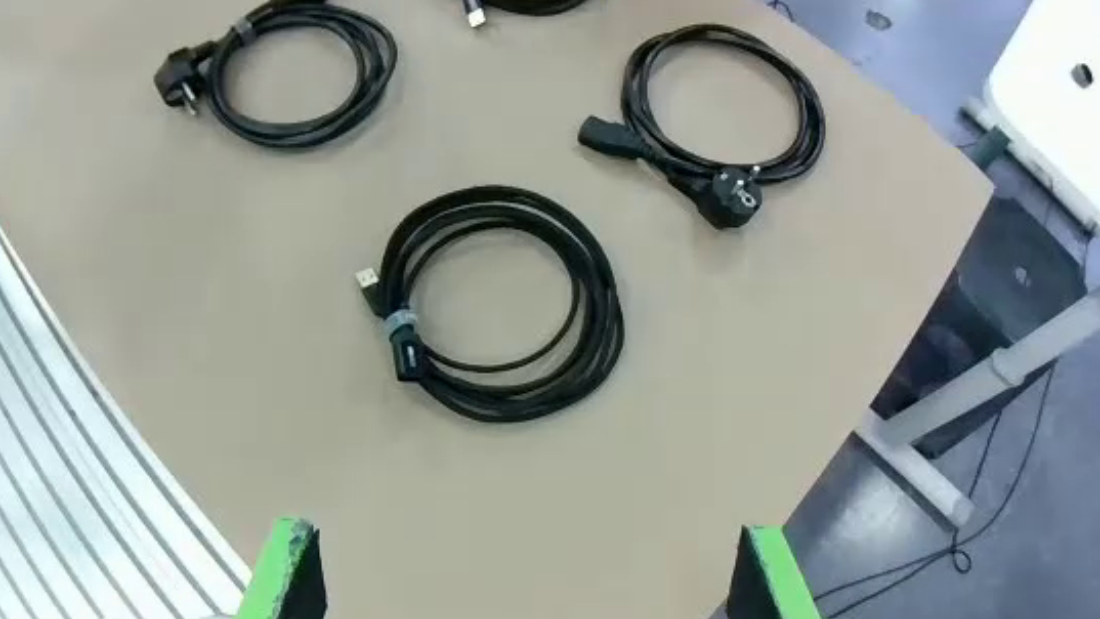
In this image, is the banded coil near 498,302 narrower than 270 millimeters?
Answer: Yep
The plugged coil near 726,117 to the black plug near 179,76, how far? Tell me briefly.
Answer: Around 425 millimeters.
